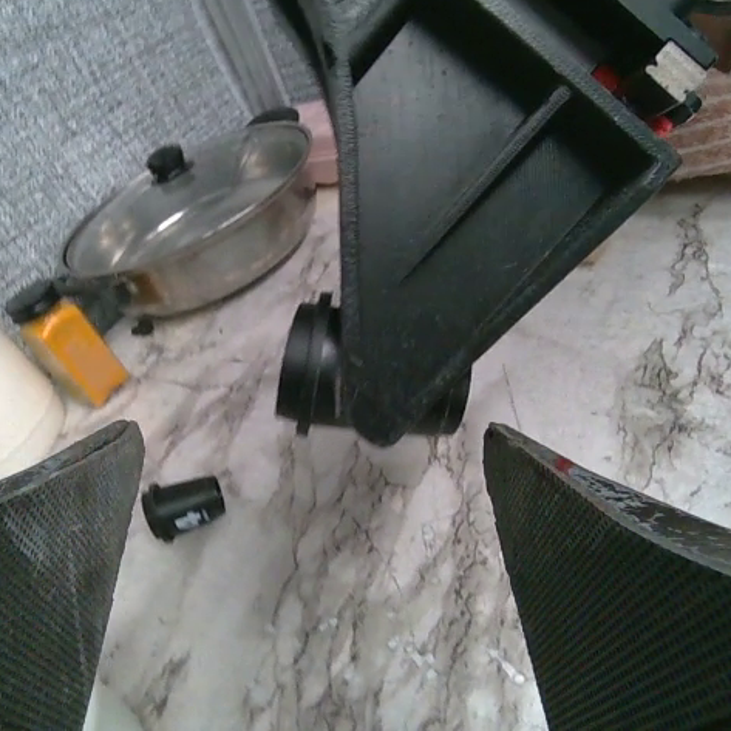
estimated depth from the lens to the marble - 11.6in
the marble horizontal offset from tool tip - Right 0.8in
